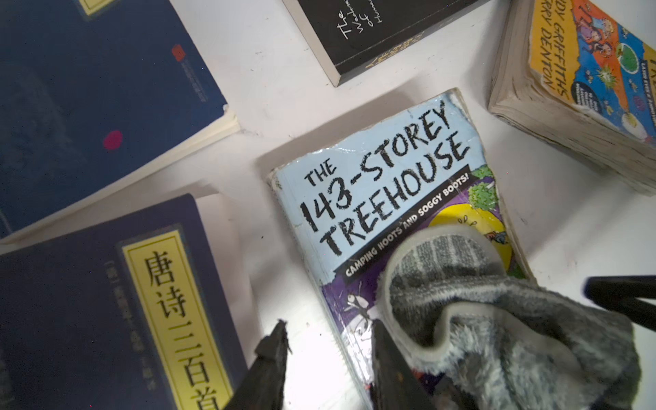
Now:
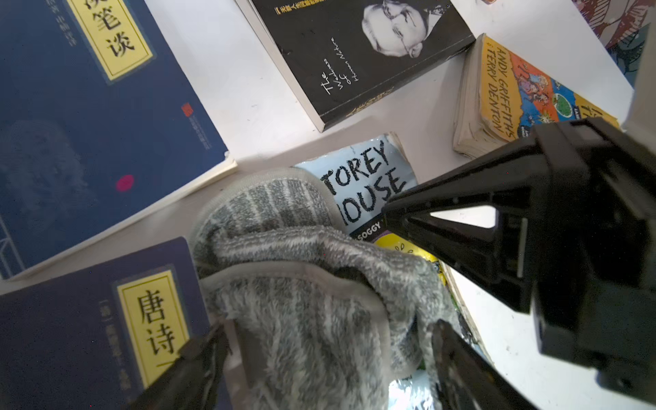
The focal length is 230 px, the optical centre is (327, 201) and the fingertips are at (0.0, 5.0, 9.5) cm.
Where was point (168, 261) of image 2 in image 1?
[175, 221]
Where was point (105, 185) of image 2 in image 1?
[91, 142]
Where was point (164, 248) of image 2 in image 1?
[170, 206]
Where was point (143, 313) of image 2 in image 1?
[151, 275]
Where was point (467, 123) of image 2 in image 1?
[509, 78]
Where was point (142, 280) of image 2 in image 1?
[149, 241]
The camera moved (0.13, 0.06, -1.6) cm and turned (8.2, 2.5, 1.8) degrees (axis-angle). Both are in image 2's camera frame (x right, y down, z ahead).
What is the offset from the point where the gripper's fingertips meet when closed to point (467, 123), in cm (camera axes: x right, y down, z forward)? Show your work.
In image 1: (509, 78)
Lens distortion: small, but non-square pixels can throw off triangulation
Estimated depth ≈ 20.9 cm
Right of the camera ≈ 12.7 cm
Down from the camera ≈ -6.6 cm
From the fingertips = (right, down, depth) - fingertips = (12.7, -6.6, 20.9) - (0.0, 5.0, 9.5) = (12.7, -11.6, 11.4) cm
Would the fingertips close on that exact spot? no
